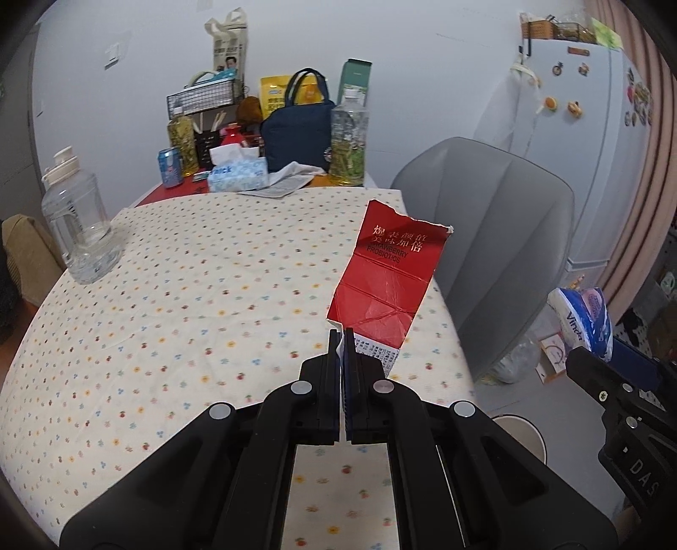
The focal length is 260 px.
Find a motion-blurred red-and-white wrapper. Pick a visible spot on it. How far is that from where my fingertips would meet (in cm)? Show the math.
Where the fingertips would meet: pixel (337, 338), depth ≈ 13.1 cm
Motion-blurred red-and-white wrapper: pixel (384, 283), depth ≈ 14.1 cm
Ahead = object depth − fingertip depth = 14.1 − 13.1 = 1.0 cm
Right of the fingertips ≈ 2.6 cm
Down from the fingertips ≈ -2.8 cm
Total distance = √(ahead² + right² + down²) = √(1.0² + 2.6² + (-2.8)²) = 3.9 cm
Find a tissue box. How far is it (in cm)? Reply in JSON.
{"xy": [243, 174], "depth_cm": 52.3}
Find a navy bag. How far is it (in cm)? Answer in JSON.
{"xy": [297, 132], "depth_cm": 58.3}
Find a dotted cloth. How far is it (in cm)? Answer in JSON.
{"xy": [212, 306], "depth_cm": 28.1}
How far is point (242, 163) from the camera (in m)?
0.533
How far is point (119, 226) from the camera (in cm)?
43.6
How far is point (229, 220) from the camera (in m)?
0.447
